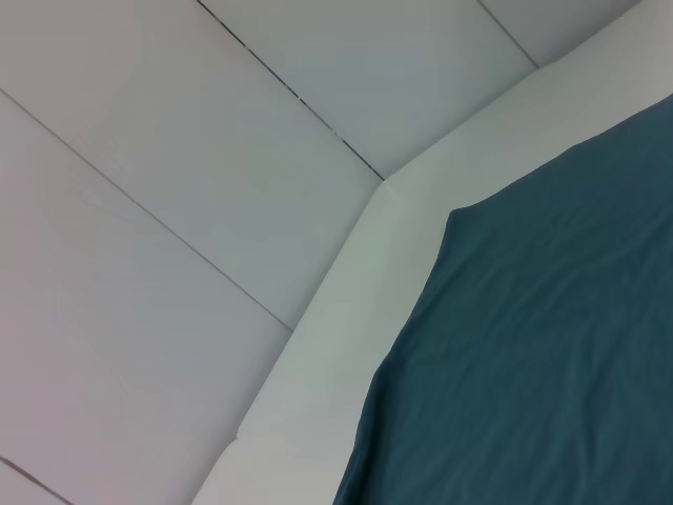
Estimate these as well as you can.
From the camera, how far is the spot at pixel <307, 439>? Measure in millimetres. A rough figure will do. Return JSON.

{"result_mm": 699}

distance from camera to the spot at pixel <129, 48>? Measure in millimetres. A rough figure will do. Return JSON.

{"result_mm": 1027}

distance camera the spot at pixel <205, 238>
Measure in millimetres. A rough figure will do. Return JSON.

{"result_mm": 1011}

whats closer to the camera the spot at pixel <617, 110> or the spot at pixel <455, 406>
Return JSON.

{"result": "spot at pixel <455, 406>"}

